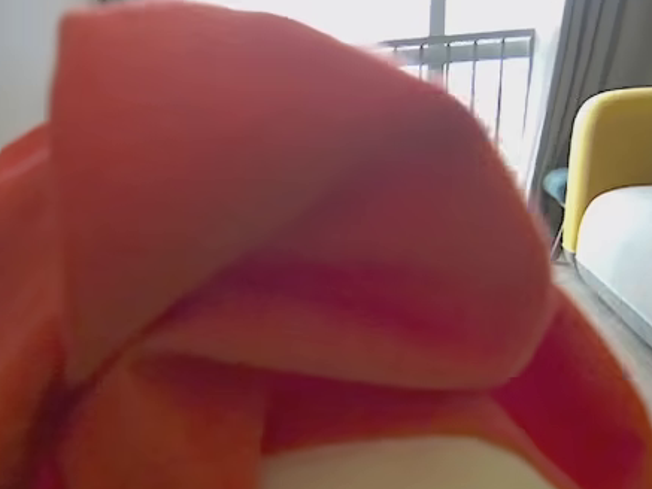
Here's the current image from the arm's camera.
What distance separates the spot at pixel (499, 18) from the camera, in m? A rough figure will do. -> 3.82
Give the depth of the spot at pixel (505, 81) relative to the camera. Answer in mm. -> 3838
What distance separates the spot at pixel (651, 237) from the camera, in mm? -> 2003
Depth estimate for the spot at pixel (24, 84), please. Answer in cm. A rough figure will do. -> 285
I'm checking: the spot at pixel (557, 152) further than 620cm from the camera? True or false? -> False.
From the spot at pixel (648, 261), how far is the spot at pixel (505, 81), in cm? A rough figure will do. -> 204
